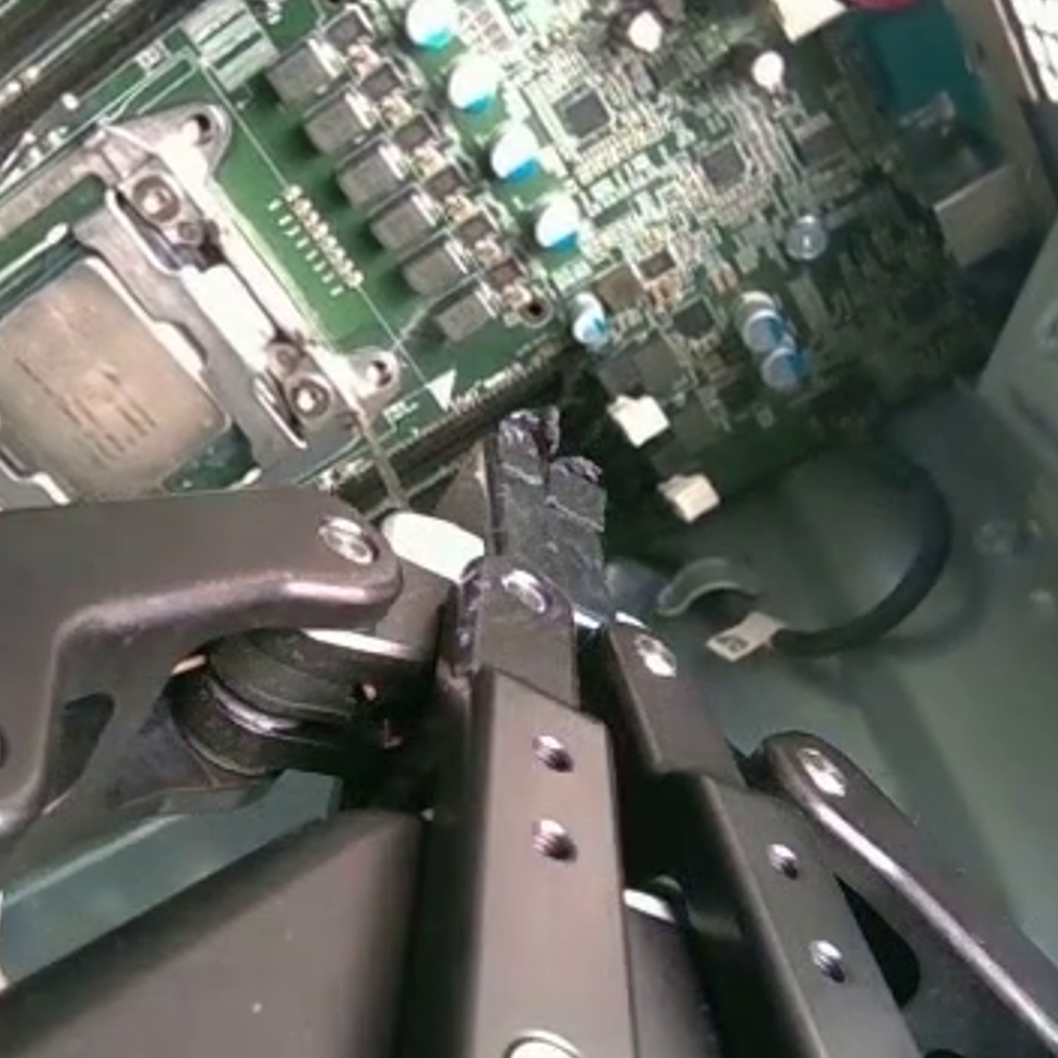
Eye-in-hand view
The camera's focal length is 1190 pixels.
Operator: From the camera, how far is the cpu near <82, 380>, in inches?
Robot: I'd say 9.0 inches.
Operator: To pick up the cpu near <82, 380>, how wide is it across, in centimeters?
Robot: Somewhere near 4.4 centimeters.
